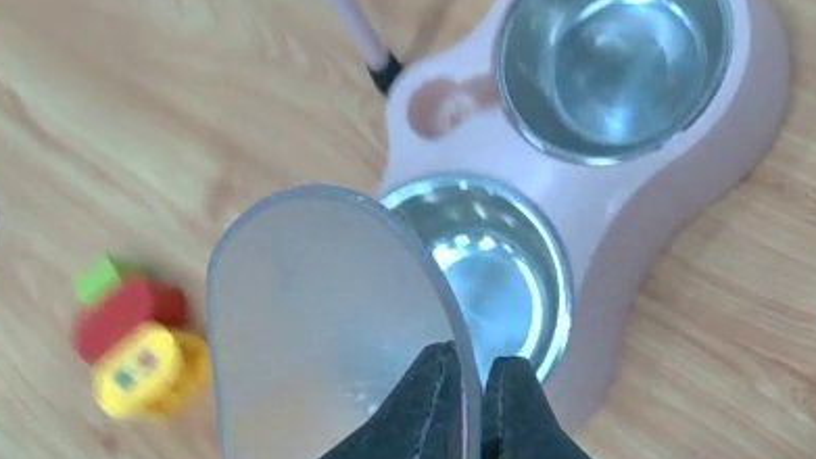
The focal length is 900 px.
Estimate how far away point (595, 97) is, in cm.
47.4
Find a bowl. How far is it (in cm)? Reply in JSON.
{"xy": [616, 21], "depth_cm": 47.5}
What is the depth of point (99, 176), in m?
0.61
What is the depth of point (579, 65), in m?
0.48
